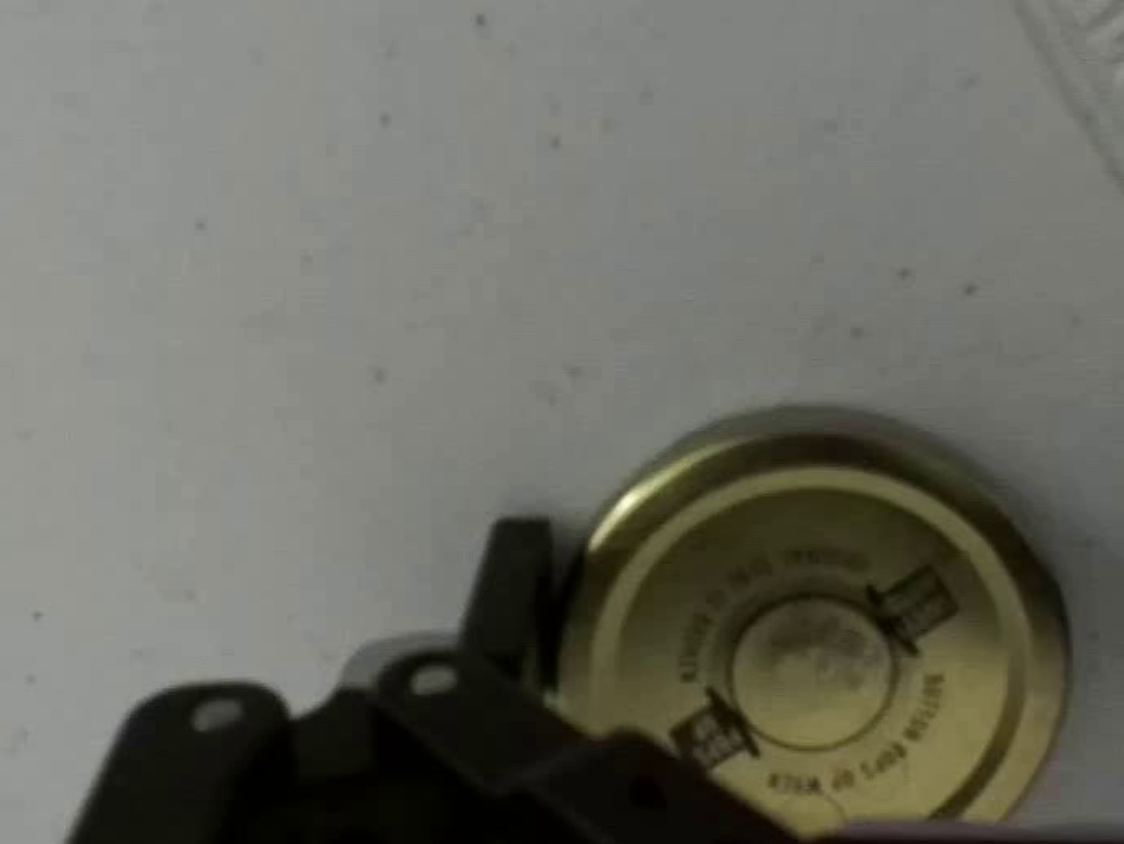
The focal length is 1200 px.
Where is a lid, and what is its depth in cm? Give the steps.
Location: (813, 672)
Opposite edges: (586, 568), (1068, 696)
Apparent span = √((1068 − 586)² + (696 − 568)²) = 499 px
Physical span ≈ 6.6 cm
Distance = focal length × physical span / apparent span = 1200 × 6.6 / 499 = 15.9 cm
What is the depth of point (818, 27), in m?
0.142
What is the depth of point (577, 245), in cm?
14.8
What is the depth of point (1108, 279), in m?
0.150
